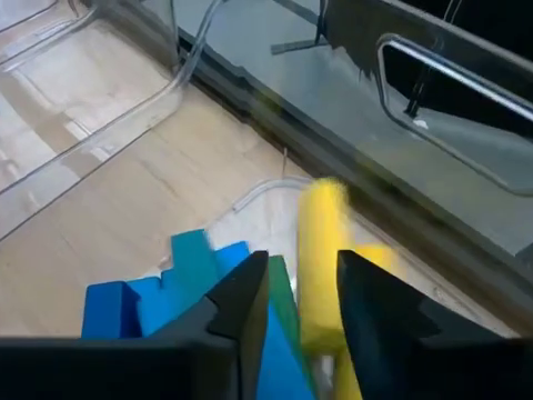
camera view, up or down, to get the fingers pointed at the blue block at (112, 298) down
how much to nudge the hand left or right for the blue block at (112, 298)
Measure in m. left 0.069
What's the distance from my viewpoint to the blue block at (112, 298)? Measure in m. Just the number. 0.133
